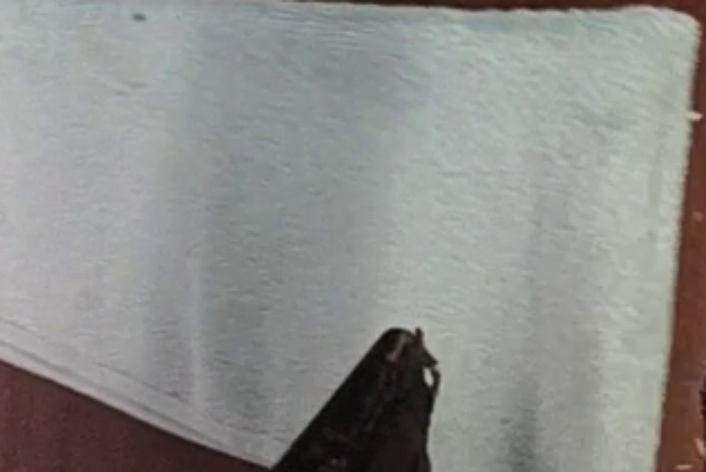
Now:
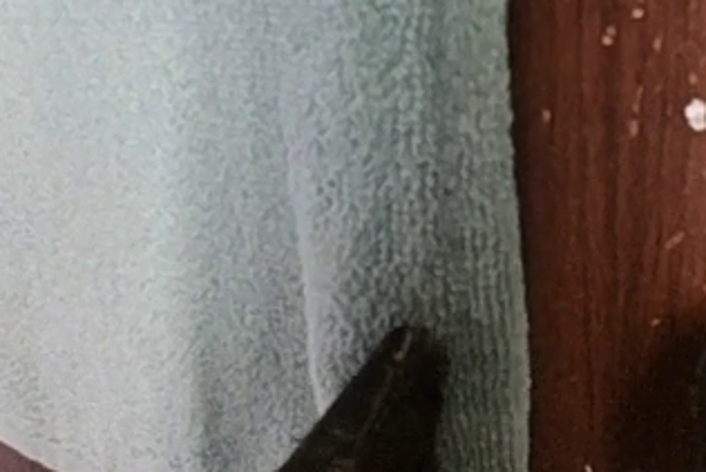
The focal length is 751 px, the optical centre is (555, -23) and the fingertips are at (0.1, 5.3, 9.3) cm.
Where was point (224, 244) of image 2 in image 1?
[473, 286]
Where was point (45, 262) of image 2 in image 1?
[290, 292]
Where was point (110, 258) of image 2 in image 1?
[362, 291]
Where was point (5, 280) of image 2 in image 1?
[240, 304]
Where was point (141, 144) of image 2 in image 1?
[406, 212]
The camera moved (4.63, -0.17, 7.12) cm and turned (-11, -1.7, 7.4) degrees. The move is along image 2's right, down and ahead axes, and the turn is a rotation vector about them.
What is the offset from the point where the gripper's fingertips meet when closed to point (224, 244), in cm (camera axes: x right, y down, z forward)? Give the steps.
In image 1: (473, 286)
Lens distortion: too large to triangulate
Estimated depth ≈ 10.9 cm
Right of the camera ≈ -5.4 cm
Down from the camera ≈ 4.3 cm
Offset = (right, down, depth) - fingertips = (-5.4, 4.3, 10.9) - (0.1, 5.3, 9.3) = (-5.5, -1.0, 1.6) cm
Between the fingers? no
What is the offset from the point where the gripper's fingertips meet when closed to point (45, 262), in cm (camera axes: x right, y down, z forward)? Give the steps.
In image 1: (290, 292)
Lens distortion: too large to triangulate
Estimated depth ≈ 11.8 cm
Right of the camera ≈ -10.1 cm
Down from the camera ≈ 5.6 cm
Offset = (right, down, depth) - fingertips = (-10.1, 5.6, 11.8) - (0.1, 5.3, 9.3) = (-10.2, 0.3, 2.5) cm
Between the fingers? no
